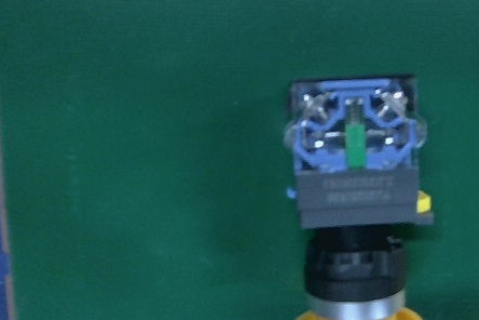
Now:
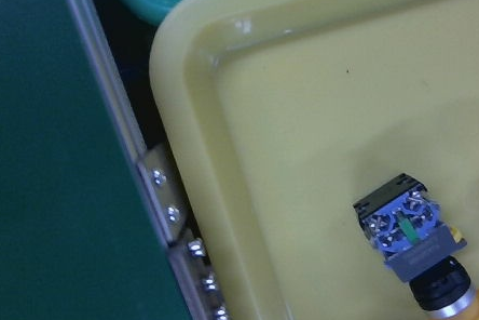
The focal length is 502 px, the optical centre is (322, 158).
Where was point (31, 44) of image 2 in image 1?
[443, 299]
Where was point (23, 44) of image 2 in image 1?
[436, 297]
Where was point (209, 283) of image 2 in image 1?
out of view
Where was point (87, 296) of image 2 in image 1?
out of view
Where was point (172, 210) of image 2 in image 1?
out of view
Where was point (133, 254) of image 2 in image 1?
out of view
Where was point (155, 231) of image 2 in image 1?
out of view
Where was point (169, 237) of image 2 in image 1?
out of view
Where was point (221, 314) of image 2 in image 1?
out of view
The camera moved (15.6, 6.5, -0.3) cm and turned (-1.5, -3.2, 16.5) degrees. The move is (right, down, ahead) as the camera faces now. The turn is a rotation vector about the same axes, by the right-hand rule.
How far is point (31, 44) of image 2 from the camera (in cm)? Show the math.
Match in image 1: (443, 299)
Lens distortion: small
Without the rotation = (443, 299) rotated by (1.5, 3.2, -16.5) degrees = (506, 243)
Shift in x = 506 − 31 = 475 px
Pixels from centre = 506 − 322 = 184 px
Depth = (focal length × move right − pixels from centre × move ahead) / shift = (502 × 15.6 − 184 × (-0.3)) / 475 = (7831.2 − (-55.2)) / 475 = 7886.4 / 475 = 16.6 cm
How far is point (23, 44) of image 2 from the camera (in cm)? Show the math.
Match in image 1: (436, 297)
Lens distortion: small
Without the rotation = (436, 297) rotated by (1.5, 3.2, -16.5) degrees = (498, 243)
Shift in x = 498 − 23 = 475 px
Pixels from centre = 498 − 322 = 176 px
Depth = (focal length × move right − pixels from centre × move ahead) / shift = (502 × 15.6 − 176 × (-0.3)) / 475 = (7831.2 − (-52.8)) / 475 = 7884 / 475 = 16.6 cm
